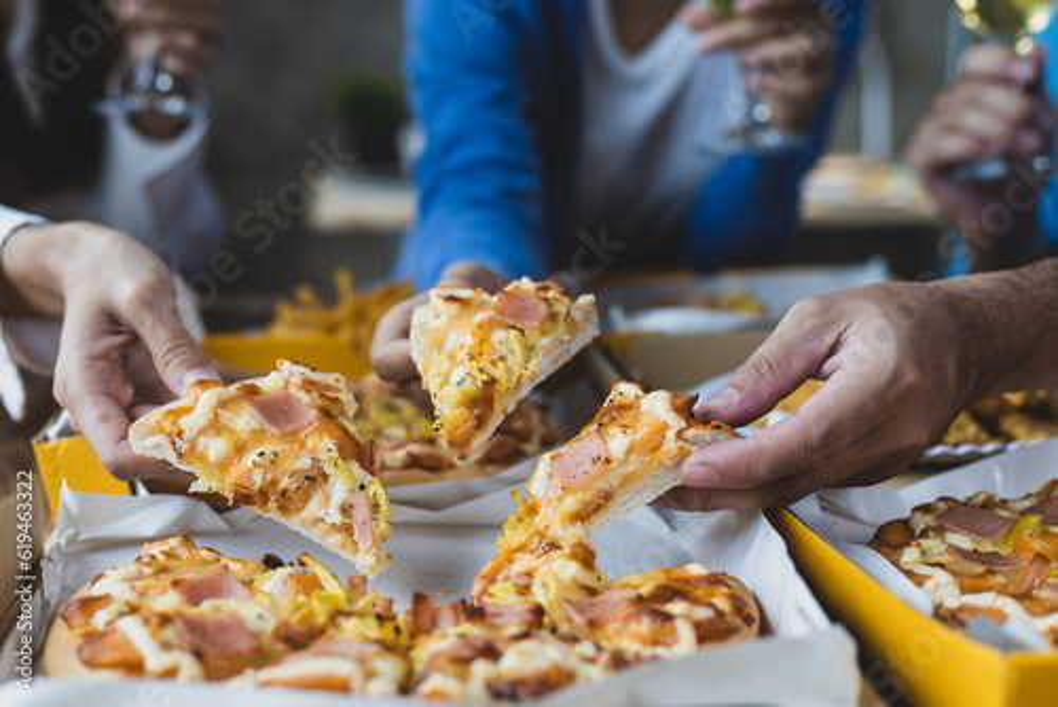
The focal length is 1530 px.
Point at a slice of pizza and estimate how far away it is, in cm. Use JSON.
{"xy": [280, 456], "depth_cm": 56.8}
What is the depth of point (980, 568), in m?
0.53
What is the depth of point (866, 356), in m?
0.54
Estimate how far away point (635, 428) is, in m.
0.56
